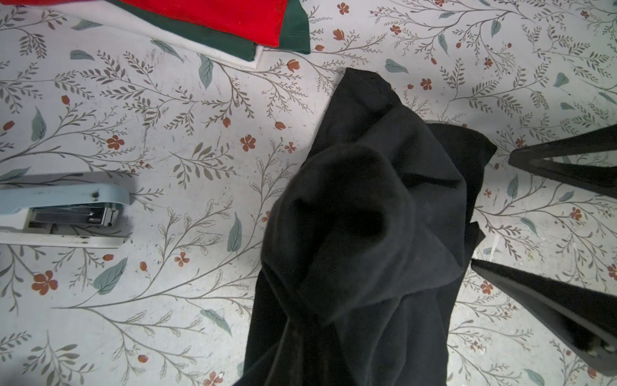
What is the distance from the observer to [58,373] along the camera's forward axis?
0.17 meters

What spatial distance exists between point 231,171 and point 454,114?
28.1cm

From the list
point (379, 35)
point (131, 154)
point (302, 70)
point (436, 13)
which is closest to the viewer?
point (131, 154)

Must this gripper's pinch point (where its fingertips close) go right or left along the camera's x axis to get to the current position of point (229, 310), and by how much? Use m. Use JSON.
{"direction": "left", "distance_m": 0.073}

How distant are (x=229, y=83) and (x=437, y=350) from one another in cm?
32.9

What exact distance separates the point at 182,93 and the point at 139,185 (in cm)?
10.0

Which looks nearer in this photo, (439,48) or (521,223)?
(521,223)

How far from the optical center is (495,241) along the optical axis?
0.25m

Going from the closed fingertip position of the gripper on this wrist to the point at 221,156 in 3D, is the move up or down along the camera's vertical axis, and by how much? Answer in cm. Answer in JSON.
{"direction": "up", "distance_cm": 8.7}

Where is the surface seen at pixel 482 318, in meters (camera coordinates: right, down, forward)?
(0.186, 0.126, 0.232)

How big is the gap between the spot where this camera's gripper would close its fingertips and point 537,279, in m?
0.14

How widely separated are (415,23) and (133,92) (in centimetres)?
35.6

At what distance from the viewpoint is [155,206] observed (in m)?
0.21

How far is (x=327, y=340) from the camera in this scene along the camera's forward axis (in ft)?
0.23

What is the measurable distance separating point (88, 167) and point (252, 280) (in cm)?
18.6

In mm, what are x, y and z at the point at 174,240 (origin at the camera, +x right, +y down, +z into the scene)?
(-127, 42, 205)

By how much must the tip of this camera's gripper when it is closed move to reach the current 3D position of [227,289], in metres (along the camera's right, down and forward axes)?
(-0.076, 0.034, 0.109)

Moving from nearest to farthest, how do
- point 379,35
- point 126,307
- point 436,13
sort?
point 126,307 < point 379,35 < point 436,13

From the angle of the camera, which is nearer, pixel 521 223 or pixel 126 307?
pixel 126 307

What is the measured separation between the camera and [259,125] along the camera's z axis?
0.24 m

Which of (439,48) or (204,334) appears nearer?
(204,334)

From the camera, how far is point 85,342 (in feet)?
0.59

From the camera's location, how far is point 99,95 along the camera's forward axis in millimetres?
220

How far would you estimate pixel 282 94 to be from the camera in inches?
9.77

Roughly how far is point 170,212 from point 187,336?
4.18 inches

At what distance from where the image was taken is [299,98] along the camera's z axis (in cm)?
25.0

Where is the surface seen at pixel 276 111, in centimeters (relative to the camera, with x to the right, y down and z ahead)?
(-3.6, -8.5, 24.3)
